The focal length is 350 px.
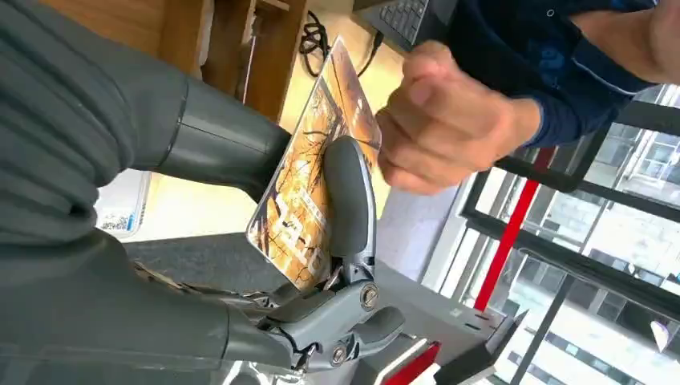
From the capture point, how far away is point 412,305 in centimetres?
119.3

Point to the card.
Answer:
[307, 201]

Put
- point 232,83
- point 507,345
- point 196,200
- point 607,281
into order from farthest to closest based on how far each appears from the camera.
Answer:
point 607,281, point 507,345, point 196,200, point 232,83

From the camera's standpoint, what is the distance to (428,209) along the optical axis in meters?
2.968

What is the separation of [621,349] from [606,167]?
1.552 m

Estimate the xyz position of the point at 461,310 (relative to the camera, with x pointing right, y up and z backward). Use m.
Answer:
(0.420, -0.402, -1.201)

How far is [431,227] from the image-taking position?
318.3 cm

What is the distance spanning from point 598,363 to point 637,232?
3.965 feet

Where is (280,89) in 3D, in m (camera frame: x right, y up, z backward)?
(-0.041, 0.072, -0.237)

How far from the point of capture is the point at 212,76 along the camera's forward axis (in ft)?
0.786

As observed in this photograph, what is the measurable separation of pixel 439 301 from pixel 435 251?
7.297ft

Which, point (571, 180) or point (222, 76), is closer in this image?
point (222, 76)

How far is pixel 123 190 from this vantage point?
0.290 meters

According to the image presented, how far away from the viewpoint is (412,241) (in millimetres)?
2964

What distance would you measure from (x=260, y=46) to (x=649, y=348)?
3.863 meters

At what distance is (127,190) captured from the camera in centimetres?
29.2

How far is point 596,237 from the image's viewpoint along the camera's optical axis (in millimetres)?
3296
